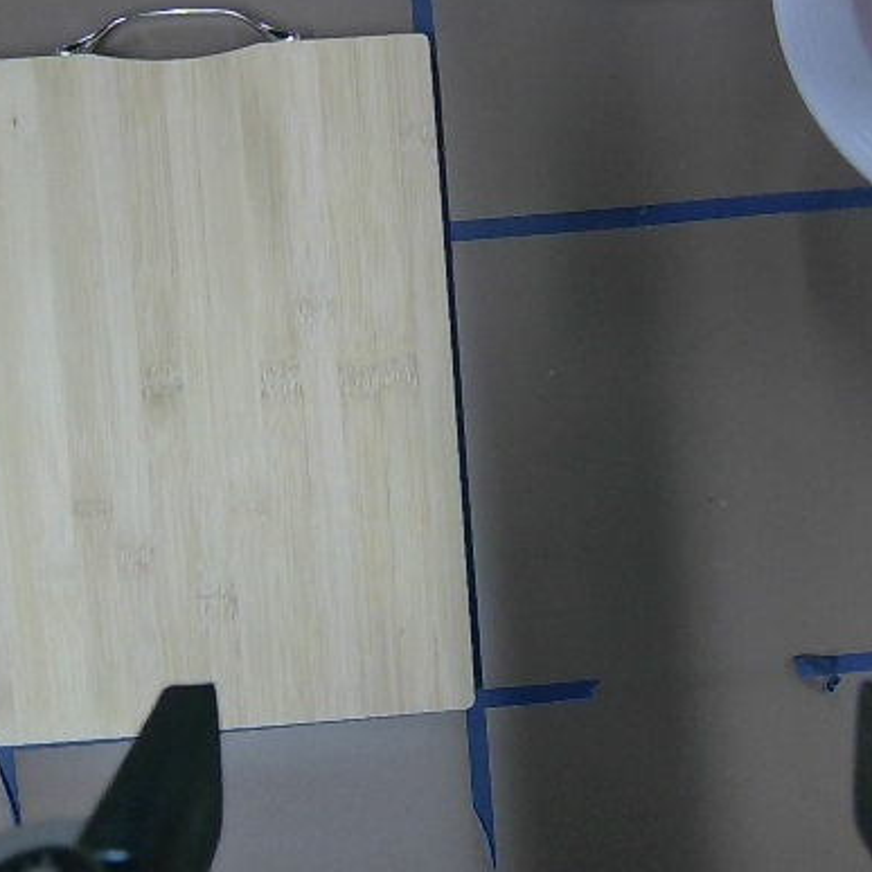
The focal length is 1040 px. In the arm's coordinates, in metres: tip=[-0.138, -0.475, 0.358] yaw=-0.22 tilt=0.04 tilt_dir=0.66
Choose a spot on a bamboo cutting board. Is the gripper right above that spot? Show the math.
Bamboo cutting board: at (188, 251)
Spot straight below the gripper: (455, 398)
Offset right in the image ≈ -0.129 m
Offset up in the image ≈ 0.074 m
Image right, in the arm's axes = (cos(yaw), sin(yaw)) = (cos(-0.22), sin(-0.22)) = (0.976, -0.218)
Image up, in the arm's axes = (-sin(yaw), cos(yaw)) = (0.218, 0.976)
Move = offset right × image right + offset up × image up = -0.129 × (0.976, -0.218) + 0.074 × (0.218, 0.976) = (-0.110, 0.100) m
Target = tip + move = (-0.138, -0.475) + (-0.110, 0.100) = (-0.248, -0.375) m
Distance to move = √((-0.110)² + 0.100²) = 0.149 m
Lined up (within 0.02 m)? 0.149 ≥ 0.02, so no
